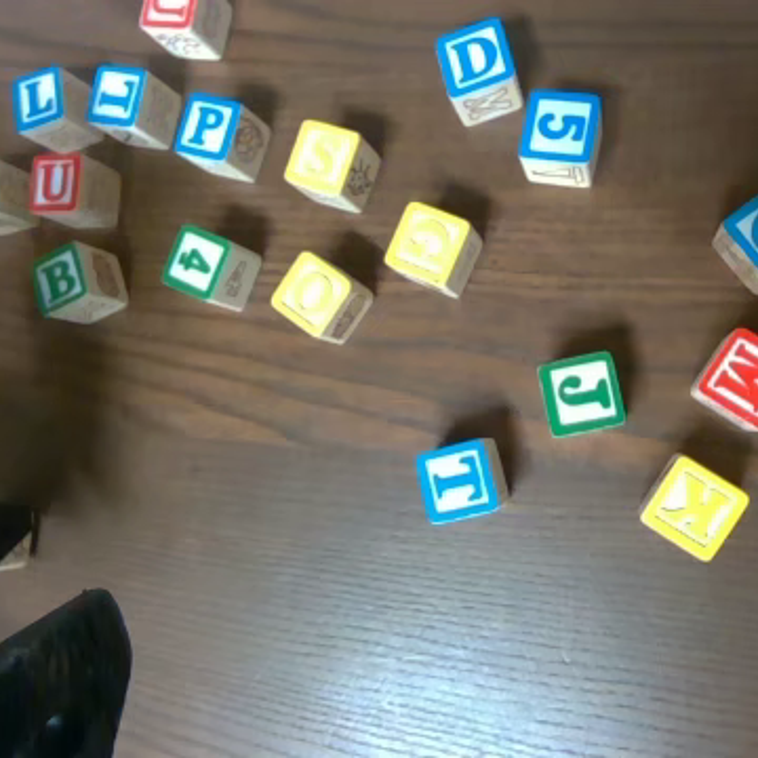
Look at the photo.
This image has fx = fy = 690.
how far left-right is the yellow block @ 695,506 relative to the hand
Probably 9.4 centimeters to the right.
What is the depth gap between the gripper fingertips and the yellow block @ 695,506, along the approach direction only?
14.5 centimeters in the pointing direction.
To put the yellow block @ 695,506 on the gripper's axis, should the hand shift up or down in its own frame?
It's down.
